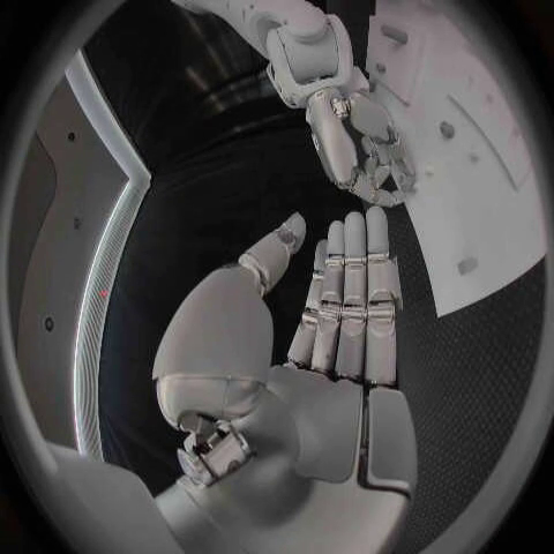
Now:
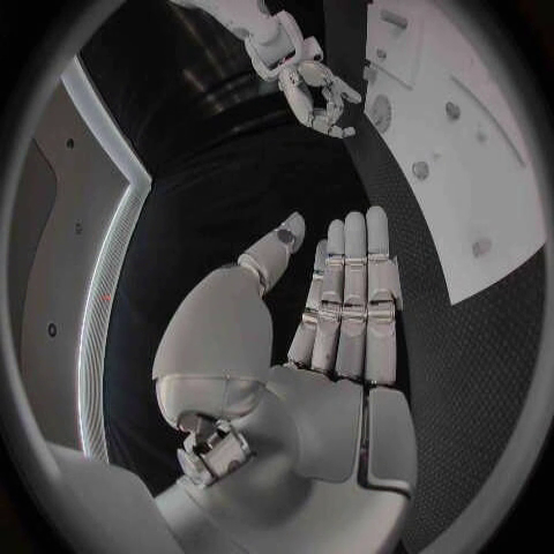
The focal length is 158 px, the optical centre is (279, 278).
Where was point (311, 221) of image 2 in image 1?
[310, 221]
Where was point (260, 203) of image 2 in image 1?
[258, 205]
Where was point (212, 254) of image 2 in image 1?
[211, 254]
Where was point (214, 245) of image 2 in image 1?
[212, 245]
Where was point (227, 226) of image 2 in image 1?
[226, 227]
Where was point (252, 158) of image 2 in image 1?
[251, 159]
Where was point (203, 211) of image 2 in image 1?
[202, 211]
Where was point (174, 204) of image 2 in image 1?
[173, 203]
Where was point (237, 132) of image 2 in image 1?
[237, 132]
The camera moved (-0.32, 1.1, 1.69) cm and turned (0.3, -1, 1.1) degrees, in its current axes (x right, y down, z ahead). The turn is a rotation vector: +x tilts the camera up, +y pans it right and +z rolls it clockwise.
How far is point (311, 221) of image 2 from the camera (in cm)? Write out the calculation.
Same point in image 1: (310, 221)
Lens distortion: too large to triangulate
Depth: about 71.9 cm
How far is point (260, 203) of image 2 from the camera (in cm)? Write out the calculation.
Same point in image 1: (258, 205)
Lens distortion: too large to triangulate
Depth: about 84.9 cm
